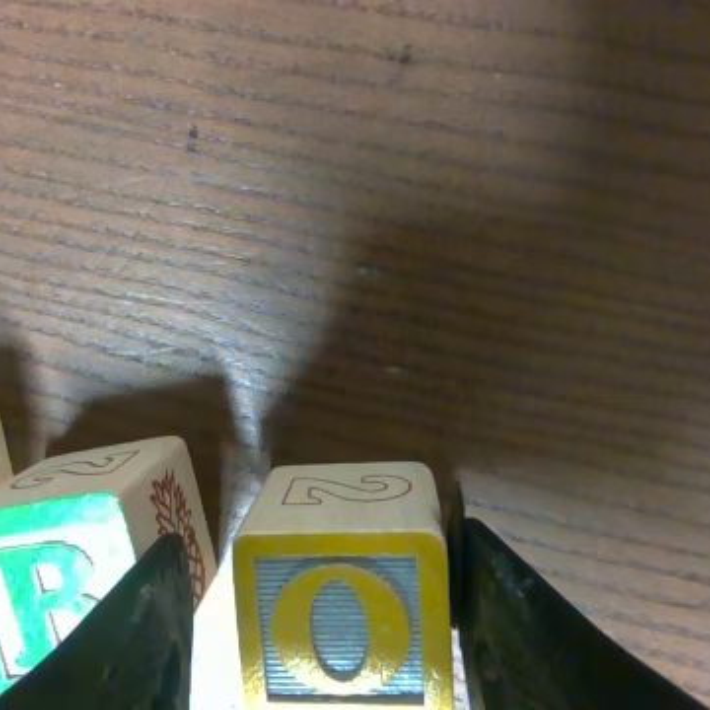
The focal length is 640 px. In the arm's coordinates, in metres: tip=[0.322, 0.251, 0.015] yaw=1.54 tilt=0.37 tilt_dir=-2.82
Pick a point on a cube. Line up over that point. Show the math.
Cube: at (342, 563)
Spot straight below the gripper: (305, 587)
Error right in the image ≈ 0.007 m
Error up in the image ≈ 0.007 m
Image right, in the arm's axes = (cos(yaw), sin(yaw)) = (cos(1.54), sin(1.54)) = (0.031, 1.000)
Image up, in the arm's axes = (-sin(yaw), cos(yaw)) = (-1.000, 0.031)
Move = error right · image right + error up · image up = 0.007 · (0.031, 1.000) + 0.007 · (-1.000, 0.031) = (-0.007, 0.007) m
New position = tip + move = (0.322, 0.251) + (-0.007, 0.007) = (0.315, 0.258) m
Length of the move = √((-0.007)² + 0.007²) = 0.010 m
Lined up already (within 0.02 m)? 0.010 < 0.02, so yes
